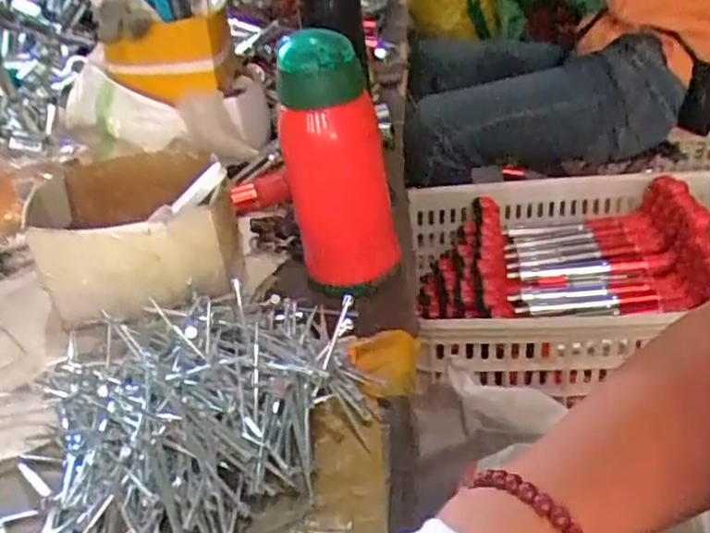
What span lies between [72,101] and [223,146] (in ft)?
0.60

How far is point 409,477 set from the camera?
42.5cm

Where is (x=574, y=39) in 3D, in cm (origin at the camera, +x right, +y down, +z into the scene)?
(43.8, -45.3, 137.5)

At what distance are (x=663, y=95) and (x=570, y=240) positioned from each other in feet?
1.29

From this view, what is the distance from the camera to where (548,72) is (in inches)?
54.18

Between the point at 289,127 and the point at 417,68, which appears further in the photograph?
the point at 417,68

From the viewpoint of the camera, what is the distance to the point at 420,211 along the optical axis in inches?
53.95

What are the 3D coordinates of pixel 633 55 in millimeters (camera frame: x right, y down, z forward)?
(579, -437, 1431)

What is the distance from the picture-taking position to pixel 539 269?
119.7cm

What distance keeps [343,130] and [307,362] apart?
17.5 cm

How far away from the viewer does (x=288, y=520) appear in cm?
39.4

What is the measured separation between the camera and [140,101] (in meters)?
0.75

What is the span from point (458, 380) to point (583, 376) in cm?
34.2

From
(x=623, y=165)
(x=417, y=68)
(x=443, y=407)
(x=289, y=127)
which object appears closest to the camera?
(x=289, y=127)

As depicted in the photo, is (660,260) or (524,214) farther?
(524,214)

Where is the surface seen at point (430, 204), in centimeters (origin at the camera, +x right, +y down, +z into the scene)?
(14.8, -12.1, 135.1)

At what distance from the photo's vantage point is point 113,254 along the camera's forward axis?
566 millimetres

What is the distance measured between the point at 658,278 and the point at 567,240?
7.19 inches

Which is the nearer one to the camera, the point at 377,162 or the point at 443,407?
the point at 377,162

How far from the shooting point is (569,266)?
3.944ft

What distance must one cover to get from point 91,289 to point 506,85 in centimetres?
96.8

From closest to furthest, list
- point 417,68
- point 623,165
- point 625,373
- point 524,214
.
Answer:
point 625,373 → point 524,214 → point 623,165 → point 417,68

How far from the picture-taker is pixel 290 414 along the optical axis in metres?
0.44
